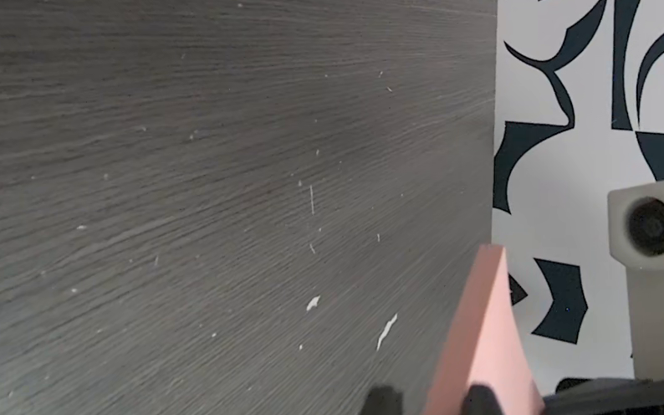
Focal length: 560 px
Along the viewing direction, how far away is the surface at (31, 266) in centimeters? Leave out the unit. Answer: 19.4
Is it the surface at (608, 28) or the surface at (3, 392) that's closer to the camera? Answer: surface at (3, 392)
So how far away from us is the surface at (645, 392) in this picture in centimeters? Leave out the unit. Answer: 16.6
